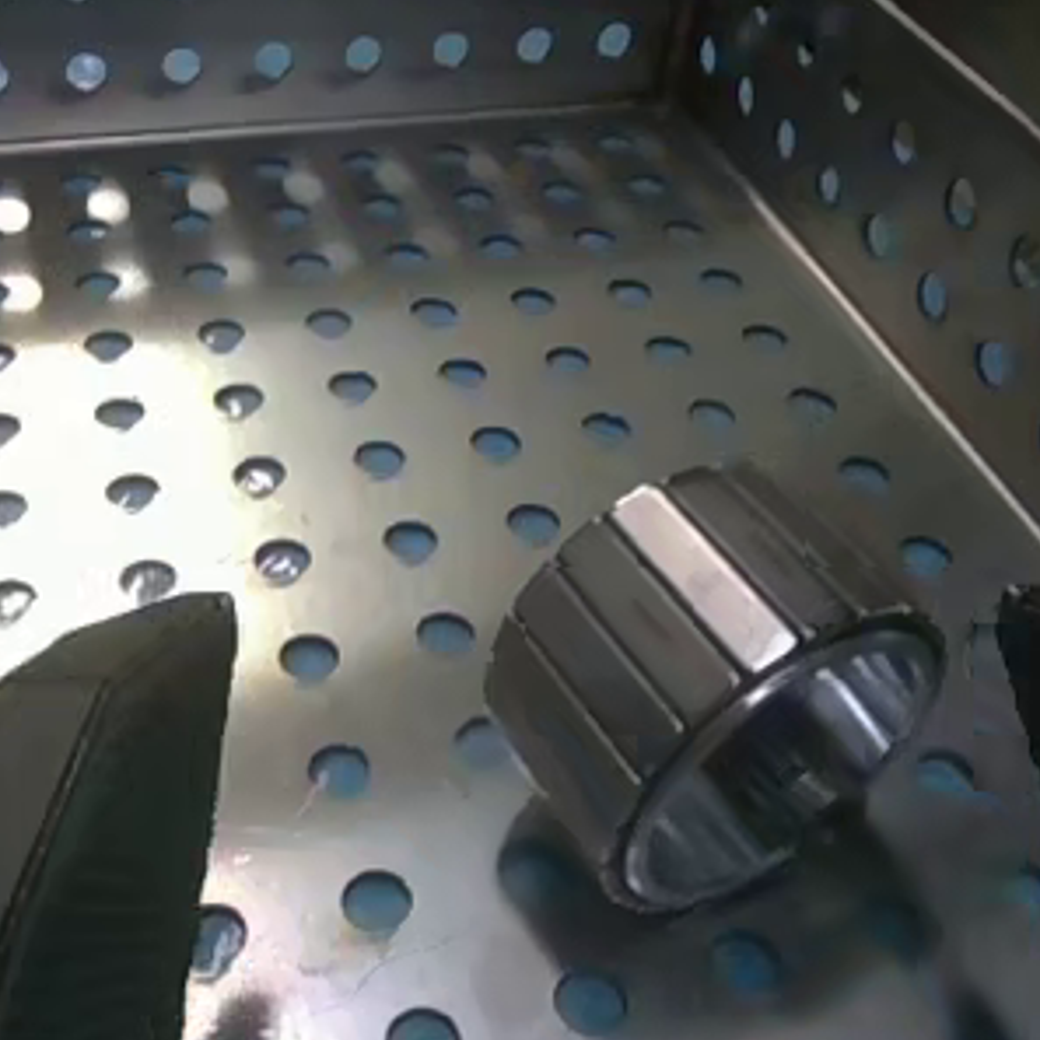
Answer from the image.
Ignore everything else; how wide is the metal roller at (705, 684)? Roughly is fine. For the metal roller at (705, 684), the width is 3 cm.
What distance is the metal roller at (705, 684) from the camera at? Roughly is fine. The camera sees the metal roller at (705, 684) at a depth of 11 cm.
